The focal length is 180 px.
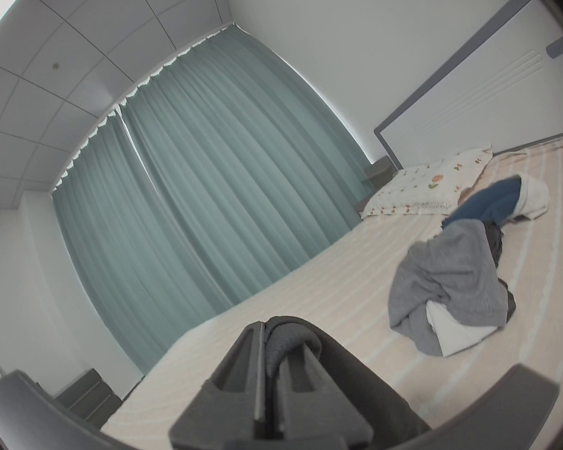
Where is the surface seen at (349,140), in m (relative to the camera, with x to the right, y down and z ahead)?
(0.598, -0.731, 1.456)

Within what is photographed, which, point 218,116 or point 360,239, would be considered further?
point 218,116

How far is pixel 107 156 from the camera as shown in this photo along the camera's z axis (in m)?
1.359

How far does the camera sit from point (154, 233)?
4.579 ft

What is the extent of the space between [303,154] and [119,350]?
2946 millimetres

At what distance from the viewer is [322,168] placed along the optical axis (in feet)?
4.814

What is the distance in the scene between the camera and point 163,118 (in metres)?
1.378

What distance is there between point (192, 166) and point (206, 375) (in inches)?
58.19

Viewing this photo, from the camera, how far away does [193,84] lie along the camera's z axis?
138.4 cm

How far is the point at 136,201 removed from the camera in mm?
1384

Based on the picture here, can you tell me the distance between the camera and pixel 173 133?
138.5 centimetres

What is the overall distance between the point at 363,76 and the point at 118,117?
7.881 ft

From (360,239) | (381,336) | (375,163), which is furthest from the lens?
(375,163)

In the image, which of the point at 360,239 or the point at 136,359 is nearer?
the point at 360,239

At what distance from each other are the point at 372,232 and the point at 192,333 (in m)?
1.285

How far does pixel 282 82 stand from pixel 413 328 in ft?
6.343

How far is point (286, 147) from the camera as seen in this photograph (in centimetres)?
143.2

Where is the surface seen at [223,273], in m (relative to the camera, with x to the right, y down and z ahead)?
(-0.483, 0.407, 1.426)

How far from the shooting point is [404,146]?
97.2 cm

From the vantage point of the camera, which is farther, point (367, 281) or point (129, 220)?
point (129, 220)

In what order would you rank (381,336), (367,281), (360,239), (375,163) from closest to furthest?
1. (381,336)
2. (367,281)
3. (360,239)
4. (375,163)

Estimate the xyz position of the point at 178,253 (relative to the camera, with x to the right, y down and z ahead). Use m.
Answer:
(-0.894, 0.243, 1.406)

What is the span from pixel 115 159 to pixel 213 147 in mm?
1148
